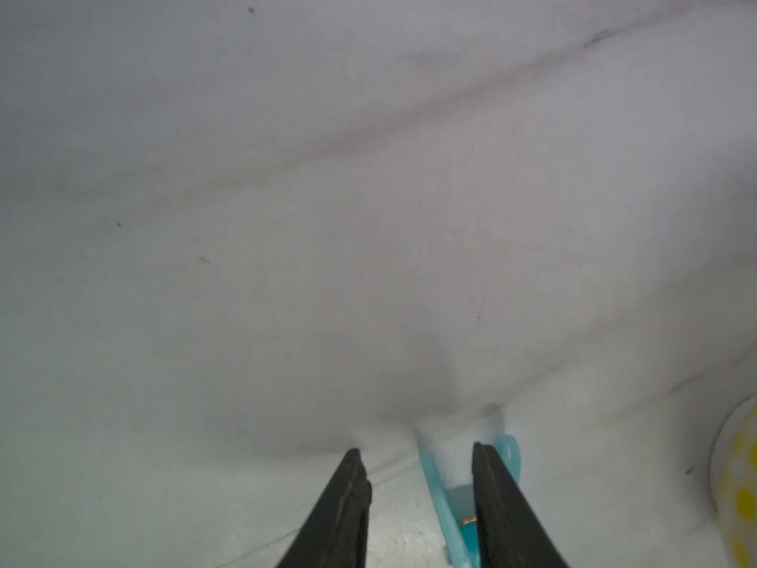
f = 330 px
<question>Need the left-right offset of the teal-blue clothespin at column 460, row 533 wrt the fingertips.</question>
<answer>right by 1.7 cm</answer>
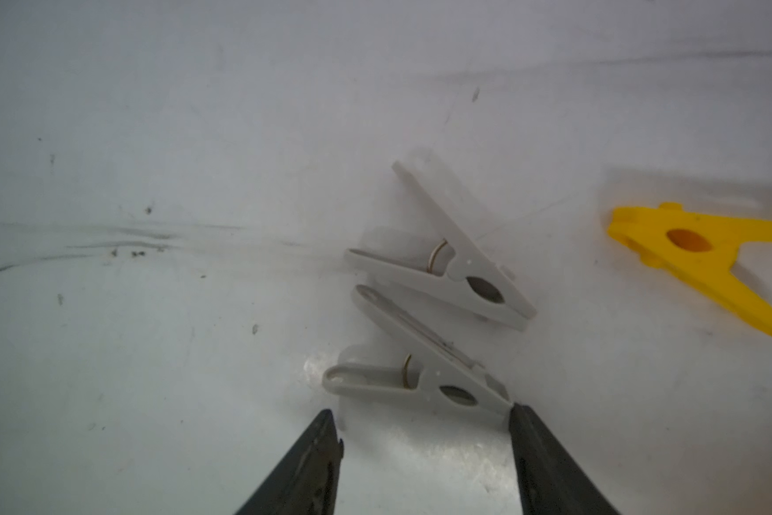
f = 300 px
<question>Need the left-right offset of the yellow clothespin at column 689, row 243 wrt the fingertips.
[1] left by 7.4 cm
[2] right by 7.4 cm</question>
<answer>[2]</answer>
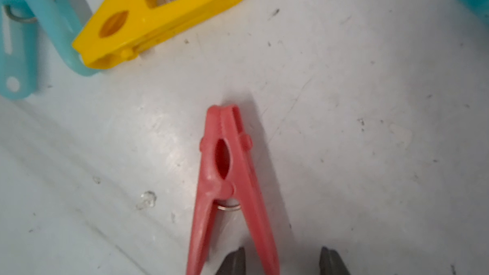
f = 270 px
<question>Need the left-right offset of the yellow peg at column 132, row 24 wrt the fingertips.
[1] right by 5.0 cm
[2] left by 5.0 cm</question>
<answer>[2]</answer>
